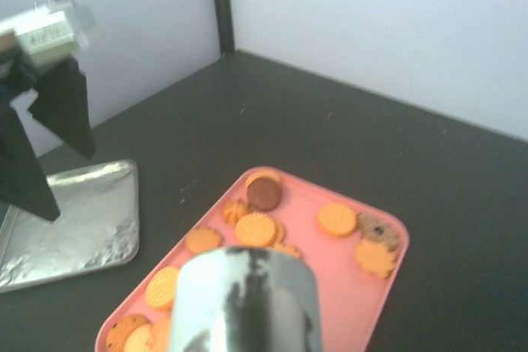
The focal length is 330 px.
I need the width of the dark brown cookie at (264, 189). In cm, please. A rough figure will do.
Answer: 4
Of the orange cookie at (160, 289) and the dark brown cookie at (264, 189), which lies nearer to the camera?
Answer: orange cookie
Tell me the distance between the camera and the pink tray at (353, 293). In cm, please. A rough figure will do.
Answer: 33
